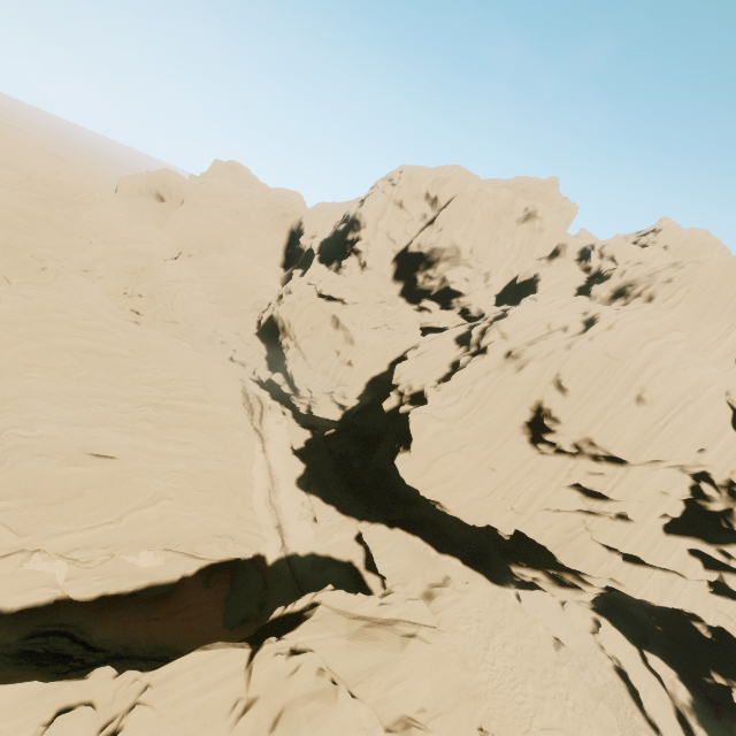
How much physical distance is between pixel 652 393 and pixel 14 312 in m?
52.0

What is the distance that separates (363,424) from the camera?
44562mm

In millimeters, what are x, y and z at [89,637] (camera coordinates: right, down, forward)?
(-19111, 18481, 25219)

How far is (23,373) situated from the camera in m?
27.9

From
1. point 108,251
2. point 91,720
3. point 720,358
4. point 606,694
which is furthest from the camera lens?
point 108,251

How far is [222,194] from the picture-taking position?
73.6 meters

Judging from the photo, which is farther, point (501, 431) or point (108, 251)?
point (108, 251)

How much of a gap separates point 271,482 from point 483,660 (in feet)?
109

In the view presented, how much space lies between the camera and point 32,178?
5638cm

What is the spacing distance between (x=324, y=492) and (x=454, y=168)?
4413cm

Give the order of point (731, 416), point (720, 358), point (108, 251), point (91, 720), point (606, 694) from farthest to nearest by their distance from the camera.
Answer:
point (108, 251) → point (606, 694) → point (720, 358) → point (731, 416) → point (91, 720)

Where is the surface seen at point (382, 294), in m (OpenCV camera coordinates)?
(2.12, -10.78, 54.31)

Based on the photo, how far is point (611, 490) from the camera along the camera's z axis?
3095 cm

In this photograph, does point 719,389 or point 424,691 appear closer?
point 424,691

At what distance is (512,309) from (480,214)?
1279 cm

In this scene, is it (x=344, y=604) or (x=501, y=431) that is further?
(x=501, y=431)

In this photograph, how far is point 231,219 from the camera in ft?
237

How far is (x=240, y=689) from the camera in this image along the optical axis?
13500 millimetres

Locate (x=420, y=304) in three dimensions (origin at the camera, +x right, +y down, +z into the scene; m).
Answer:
(8.12, -9.90, 57.09)

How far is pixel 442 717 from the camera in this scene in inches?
538

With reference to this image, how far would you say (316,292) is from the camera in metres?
52.6

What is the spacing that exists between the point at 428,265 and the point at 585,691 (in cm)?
4436

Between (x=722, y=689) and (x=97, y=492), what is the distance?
196ft
